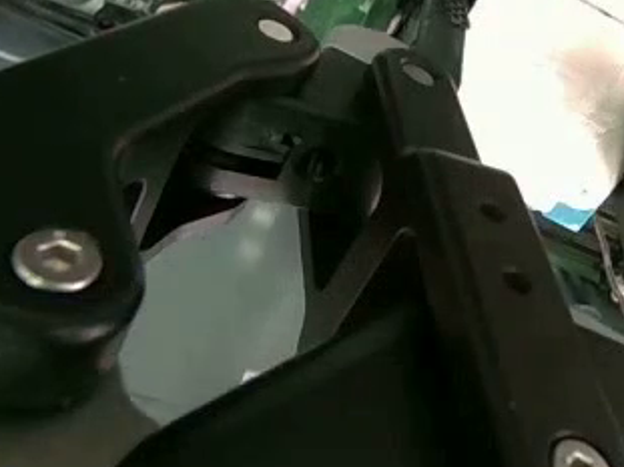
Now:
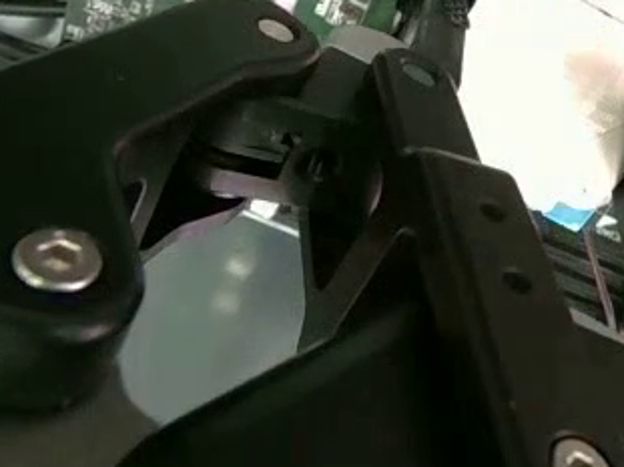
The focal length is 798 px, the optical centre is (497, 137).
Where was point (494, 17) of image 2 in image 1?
moved
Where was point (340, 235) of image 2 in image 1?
on the gripper
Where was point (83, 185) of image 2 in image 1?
on the gripper
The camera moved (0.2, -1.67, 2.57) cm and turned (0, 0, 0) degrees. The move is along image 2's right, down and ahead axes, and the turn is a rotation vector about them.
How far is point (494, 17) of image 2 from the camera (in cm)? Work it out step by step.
Same point in image 1: it moved, so can't triangulate
Depth by eye ≈ 14.1 cm
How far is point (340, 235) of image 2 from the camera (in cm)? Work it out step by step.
Same point in image 1: it moves with the camera, so can't triangulate
Depth by eye ≈ 10.9 cm
